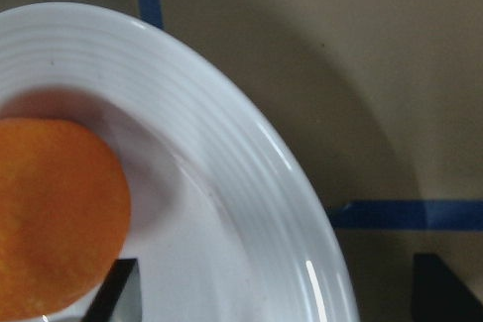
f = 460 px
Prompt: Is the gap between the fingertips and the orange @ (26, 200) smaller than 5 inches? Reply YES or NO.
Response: YES

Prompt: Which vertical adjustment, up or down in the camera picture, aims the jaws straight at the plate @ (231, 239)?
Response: up

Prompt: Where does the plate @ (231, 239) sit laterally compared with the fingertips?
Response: left 0.6 inches

